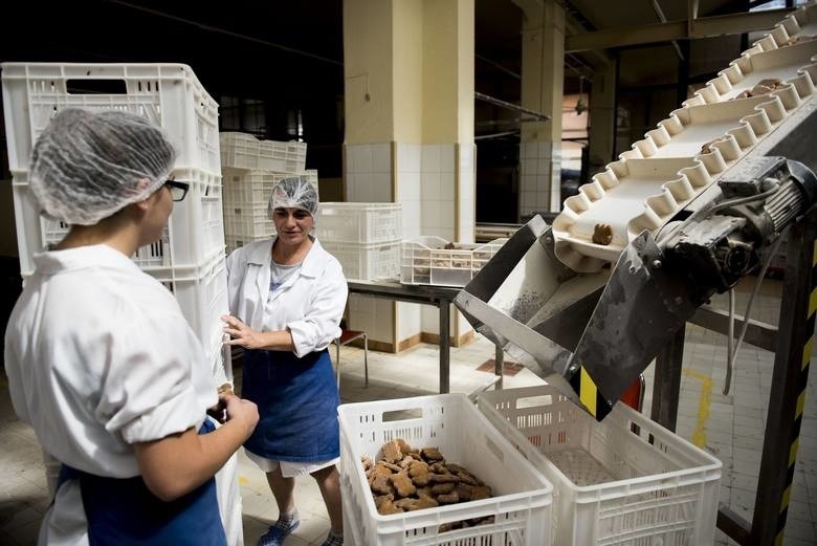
The distance from the camera to the blue apron located at [148, 510] is 1.34 meters.
From where the picture was taken, the pile of cookies located at [419, 480] is about 1.85 meters away.
Measured from the camera, the white plastic crate located at [173, 244] is 1.73 meters away.
The photo places pixel [692, 285] at a depth of 1.48 meters.
Along the camera's viewing axis, the metal support frame located at [780, 391] is 1.83 meters out.
The z-distance from the camera to pixel [289, 210] is 2.35 meters.
Pixel [247, 287] is at a depth of 2.35 meters.
